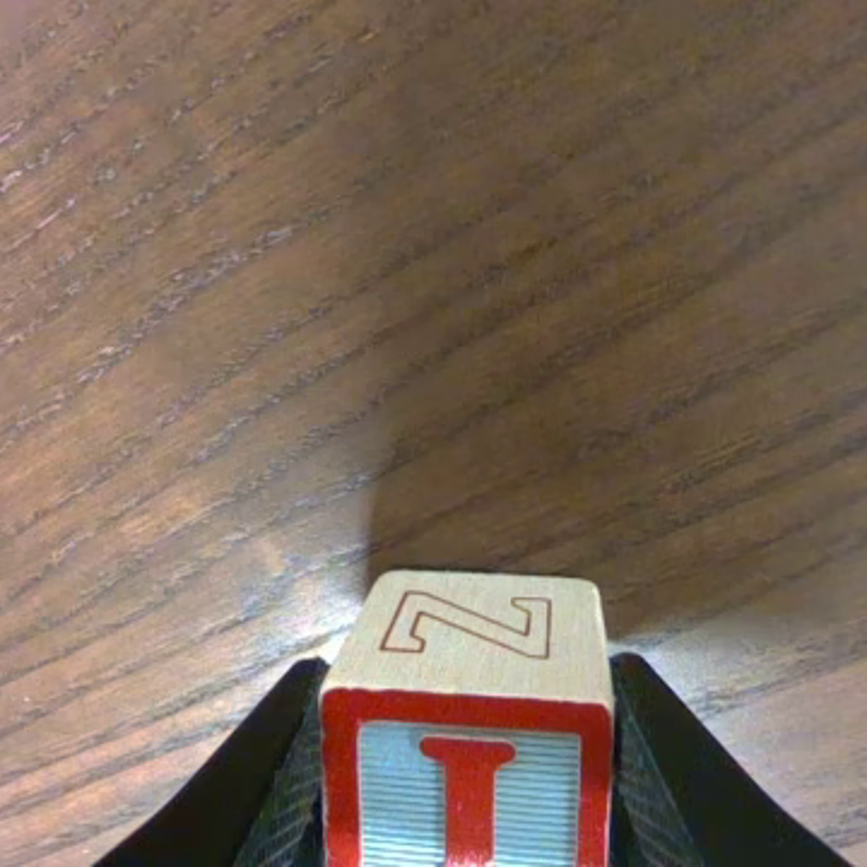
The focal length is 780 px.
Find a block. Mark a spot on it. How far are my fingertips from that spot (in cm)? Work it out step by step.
Where the fingertips would meet: at (453, 717), depth ≈ 9.5 cm
Block: at (466, 699), depth ≈ 7.8 cm
Forward = object depth - fingertip depth = 7.8 - 9.5 = -1.7 cm
Right of the fingertips ≈ 0.1 cm
Down from the fingertips ≈ -0.8 cm
Distance = sqrt(forward^2 + right^2 + down^2) = sqrt((-1.7)^2 + 0.1^2 + (-0.8)^2) = 1.9 cm
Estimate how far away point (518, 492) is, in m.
0.10
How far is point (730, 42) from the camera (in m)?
0.09
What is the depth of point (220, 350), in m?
0.10
